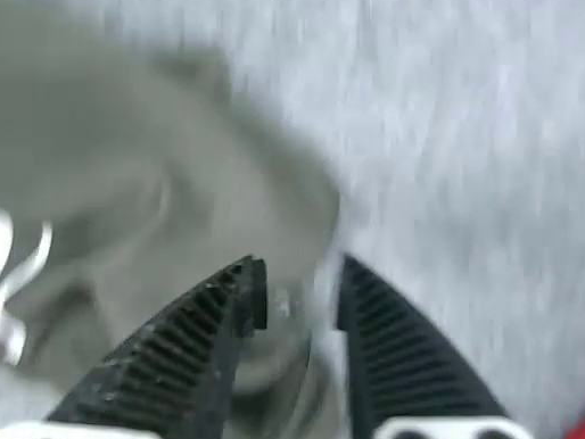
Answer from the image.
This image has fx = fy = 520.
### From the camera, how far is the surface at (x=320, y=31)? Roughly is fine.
7 inches.

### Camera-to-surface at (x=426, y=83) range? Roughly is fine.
7 inches.

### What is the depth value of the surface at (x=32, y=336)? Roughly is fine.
9 inches.

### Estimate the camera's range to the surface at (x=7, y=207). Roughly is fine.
8 inches.

